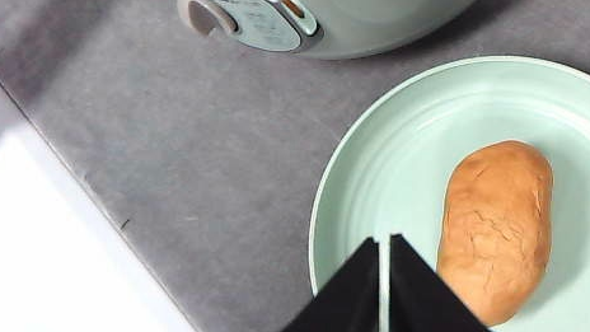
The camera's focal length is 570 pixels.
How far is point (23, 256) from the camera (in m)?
0.414
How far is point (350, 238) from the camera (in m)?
0.333
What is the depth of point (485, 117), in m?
0.336
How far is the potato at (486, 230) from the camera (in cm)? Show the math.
Actual size ≈ 4.9 cm
Edge pixels: (443, 225), (549, 239)
Size in pixels = √((549 - 443)² + (239 - 225)²) = 107 px
Distance from the camera = focal length · actual size / size in pixels = 570 · 4.9 / 107 = 26.1 cm
